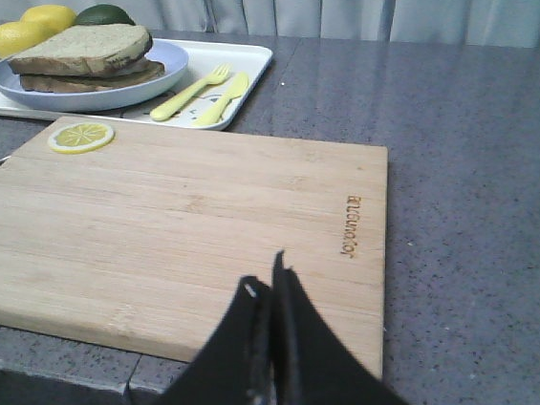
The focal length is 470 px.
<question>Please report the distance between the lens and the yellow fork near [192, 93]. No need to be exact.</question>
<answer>55 centimetres.</answer>
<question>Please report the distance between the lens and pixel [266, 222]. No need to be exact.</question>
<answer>34 centimetres.</answer>
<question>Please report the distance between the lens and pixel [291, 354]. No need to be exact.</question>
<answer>8 centimetres.</answer>
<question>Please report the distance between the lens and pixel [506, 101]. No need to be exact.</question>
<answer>55 centimetres.</answer>
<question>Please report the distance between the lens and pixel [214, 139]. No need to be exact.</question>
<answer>44 centimetres.</answer>
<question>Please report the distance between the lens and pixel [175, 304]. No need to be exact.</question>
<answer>28 centimetres.</answer>
